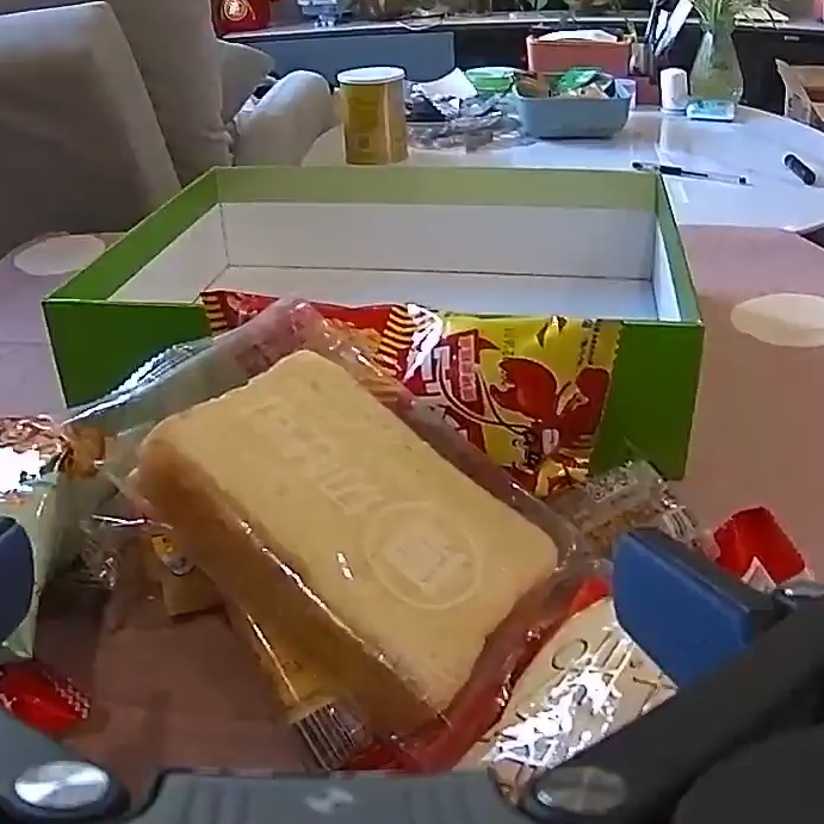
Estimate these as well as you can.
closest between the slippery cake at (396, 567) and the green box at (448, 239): the slippery cake
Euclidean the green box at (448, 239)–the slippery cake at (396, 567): 31.0 cm
